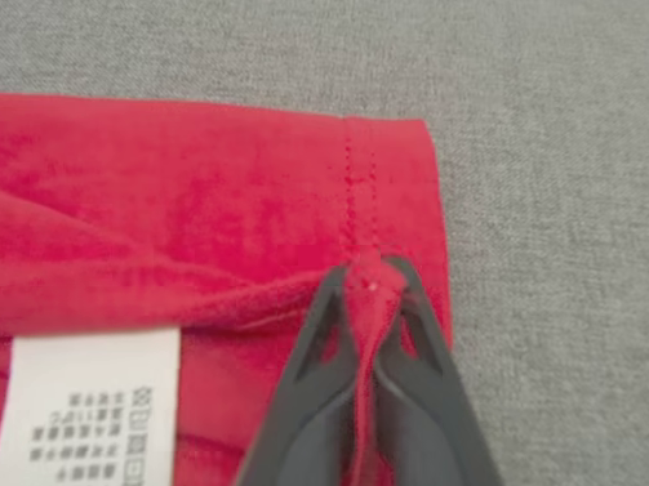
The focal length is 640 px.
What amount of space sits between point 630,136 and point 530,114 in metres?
0.02

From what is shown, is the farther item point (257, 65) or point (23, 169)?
point (257, 65)

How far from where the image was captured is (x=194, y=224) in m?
0.11

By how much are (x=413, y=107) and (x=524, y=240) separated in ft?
0.14

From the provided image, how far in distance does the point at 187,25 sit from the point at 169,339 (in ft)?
0.33

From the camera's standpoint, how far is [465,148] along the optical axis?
143 millimetres

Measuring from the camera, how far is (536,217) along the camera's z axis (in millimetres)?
133

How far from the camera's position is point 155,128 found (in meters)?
0.12

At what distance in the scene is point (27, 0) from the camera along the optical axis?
173 millimetres

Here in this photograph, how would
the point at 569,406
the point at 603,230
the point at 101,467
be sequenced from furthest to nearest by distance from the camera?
the point at 603,230, the point at 569,406, the point at 101,467

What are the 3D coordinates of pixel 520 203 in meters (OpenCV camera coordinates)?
(0.042, -0.009, 0.135)

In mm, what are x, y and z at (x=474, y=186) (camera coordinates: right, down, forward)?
(33, -12, 137)

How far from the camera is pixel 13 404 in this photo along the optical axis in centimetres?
9.3

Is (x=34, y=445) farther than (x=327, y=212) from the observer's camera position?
No

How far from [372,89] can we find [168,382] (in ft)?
0.29

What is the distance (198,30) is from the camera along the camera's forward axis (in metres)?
0.17

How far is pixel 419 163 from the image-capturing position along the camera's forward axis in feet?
0.39

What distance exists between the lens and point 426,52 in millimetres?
164

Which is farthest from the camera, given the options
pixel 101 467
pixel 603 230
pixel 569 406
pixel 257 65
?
pixel 257 65

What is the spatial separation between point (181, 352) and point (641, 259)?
0.305ft

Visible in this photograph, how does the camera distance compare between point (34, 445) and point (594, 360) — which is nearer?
point (34, 445)

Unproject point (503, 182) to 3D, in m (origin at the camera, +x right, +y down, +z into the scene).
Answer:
(0.040, -0.013, 0.138)
